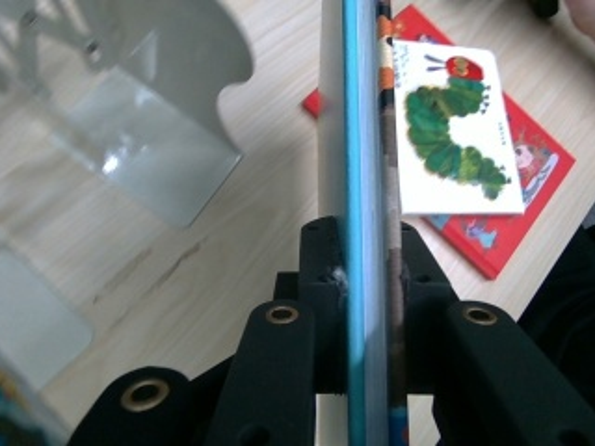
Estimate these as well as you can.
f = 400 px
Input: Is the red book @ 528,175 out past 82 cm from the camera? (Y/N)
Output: N
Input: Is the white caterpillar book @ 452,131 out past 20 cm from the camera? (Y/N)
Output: Y
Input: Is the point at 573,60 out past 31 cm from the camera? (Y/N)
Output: Y
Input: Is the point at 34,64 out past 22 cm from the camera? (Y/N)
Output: Y
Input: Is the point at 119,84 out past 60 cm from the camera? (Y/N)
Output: N
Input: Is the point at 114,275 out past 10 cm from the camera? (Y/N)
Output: Y
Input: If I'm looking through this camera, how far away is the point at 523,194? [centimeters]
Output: Somewhere near 39.5 cm.
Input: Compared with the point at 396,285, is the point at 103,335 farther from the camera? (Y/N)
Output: Y
